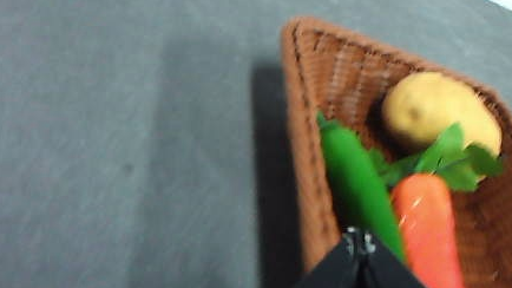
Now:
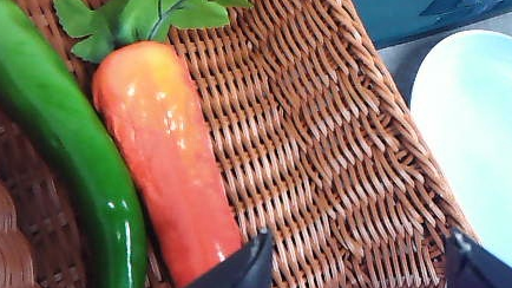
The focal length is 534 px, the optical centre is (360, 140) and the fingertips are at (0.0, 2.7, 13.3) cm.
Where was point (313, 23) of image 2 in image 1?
out of view
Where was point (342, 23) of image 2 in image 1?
out of view
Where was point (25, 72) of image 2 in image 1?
[359, 169]
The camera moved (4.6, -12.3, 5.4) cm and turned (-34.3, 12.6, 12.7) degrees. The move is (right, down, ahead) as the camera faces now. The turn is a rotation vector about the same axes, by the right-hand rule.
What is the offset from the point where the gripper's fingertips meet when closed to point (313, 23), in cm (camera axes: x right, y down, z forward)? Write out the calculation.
Match in image 1: out of view, so can't triangulate
Depth ≈ 27.9 cm
Right of the camera = (x - centre x) · depth / focal length = (313 - 360) · 27.9 / 534 = -2.5 cm
Down from the camera = (y - centre y) · depth / focal length = (23 - 140) · 27.9 / 534 = -6.1 cm
From the fingertips = (right, down, depth) - fingertips = (-2.5, -6.1, 27.9) - (0.0, 2.7, 13.3) = (-2.5, -8.8, 14.6) cm
If I closed now, would that point be between the fingertips? no
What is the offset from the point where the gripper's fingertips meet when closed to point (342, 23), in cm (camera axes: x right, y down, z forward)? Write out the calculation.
Match in image 1: out of view, so can't triangulate
Depth ≈ 26.9 cm
Right of the camera = (x - centre x) · depth / focal length = (342 - 360) · 26.9 / 534 = -0.9 cm
Down from the camera = (y - centre y) · depth / focal length = (23 - 140) · 26.9 / 534 = -5.9 cm
From the fingertips = (right, down, depth) - fingertips = (-0.9, -5.9, 26.9) - (0.0, 2.7, 13.3) = (-0.9, -8.6, 13.6) cm
If I closed now, would that point be between the fingertips? no
